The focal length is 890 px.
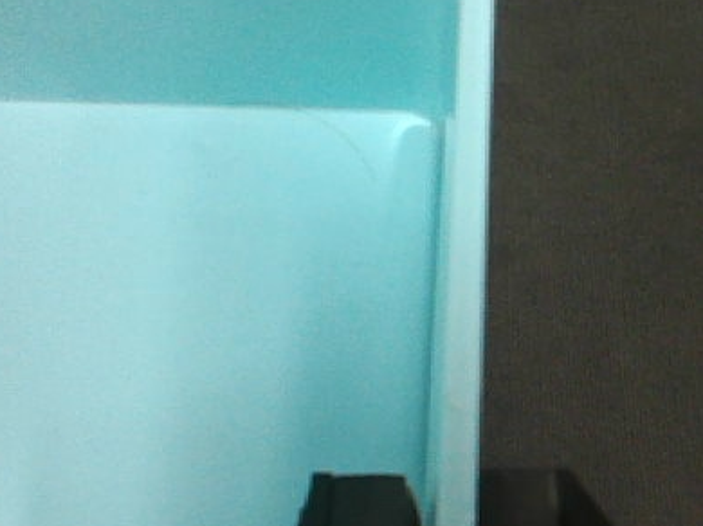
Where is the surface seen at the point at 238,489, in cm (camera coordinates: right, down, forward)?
(-2.6, 5.3, 21.2)

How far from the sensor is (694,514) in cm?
33.7

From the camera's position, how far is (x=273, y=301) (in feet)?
0.71

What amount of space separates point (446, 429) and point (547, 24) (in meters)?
0.38

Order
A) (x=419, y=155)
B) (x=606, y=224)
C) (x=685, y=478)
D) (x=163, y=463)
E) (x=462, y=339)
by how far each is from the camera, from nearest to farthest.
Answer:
(x=462, y=339) → (x=163, y=463) → (x=419, y=155) → (x=685, y=478) → (x=606, y=224)

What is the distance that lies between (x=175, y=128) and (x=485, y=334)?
15.4 centimetres

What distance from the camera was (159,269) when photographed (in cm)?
21.7

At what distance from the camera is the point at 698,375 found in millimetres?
363

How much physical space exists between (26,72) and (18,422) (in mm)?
86

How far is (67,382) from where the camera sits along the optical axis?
0.21 m

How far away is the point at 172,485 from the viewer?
0.21 m

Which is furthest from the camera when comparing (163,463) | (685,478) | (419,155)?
(685,478)

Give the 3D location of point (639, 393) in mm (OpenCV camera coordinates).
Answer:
(117, 53, 358)

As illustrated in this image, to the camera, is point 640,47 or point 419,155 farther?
point 640,47

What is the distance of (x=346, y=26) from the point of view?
0.694ft

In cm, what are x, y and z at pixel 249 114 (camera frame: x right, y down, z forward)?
(-2.6, -3.8, 23.5)

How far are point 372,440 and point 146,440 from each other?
52 millimetres

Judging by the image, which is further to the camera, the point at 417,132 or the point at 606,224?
the point at 606,224

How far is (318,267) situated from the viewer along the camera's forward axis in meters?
0.22

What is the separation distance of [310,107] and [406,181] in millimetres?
31

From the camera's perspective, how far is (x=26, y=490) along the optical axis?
21.0 centimetres

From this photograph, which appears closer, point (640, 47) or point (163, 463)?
point (163, 463)

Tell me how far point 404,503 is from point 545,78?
363 millimetres
